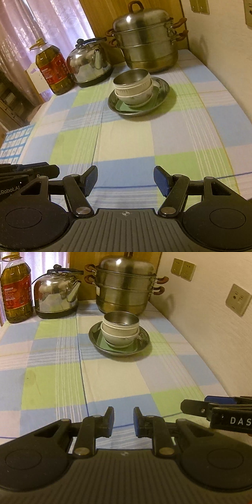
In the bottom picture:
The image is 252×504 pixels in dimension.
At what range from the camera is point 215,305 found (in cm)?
42.2

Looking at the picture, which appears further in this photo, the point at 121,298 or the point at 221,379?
the point at 121,298

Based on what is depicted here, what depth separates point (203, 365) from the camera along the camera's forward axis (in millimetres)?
516

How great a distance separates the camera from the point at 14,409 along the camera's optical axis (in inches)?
11.27

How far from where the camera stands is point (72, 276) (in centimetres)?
50.5

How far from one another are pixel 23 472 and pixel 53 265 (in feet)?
5.755

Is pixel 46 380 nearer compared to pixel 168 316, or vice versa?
pixel 46 380

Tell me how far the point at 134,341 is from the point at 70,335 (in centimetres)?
24.4

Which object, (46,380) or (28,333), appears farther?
(28,333)

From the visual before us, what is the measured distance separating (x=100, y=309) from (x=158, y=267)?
1.563 ft

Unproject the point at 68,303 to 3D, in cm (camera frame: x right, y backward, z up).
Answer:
(-26.0, -55.7, 33.6)

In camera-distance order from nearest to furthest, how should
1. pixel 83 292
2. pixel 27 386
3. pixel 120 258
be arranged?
pixel 27 386 → pixel 120 258 → pixel 83 292

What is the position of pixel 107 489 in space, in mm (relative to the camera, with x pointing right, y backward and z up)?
(-6, -39, -39)

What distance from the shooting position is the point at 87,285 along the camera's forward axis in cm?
66.5

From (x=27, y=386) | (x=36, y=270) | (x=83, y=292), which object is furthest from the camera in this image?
(x=36, y=270)

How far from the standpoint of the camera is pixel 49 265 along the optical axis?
3.374 feet

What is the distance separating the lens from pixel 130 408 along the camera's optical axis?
354 millimetres

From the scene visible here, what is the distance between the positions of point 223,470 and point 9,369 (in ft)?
1.729

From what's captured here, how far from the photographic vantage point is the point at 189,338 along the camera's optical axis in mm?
604

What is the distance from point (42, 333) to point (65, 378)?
271 millimetres

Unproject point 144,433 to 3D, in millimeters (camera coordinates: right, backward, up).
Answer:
(14, -99, -40)

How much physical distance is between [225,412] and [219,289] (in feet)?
1.693

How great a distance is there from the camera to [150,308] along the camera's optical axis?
0.771 metres
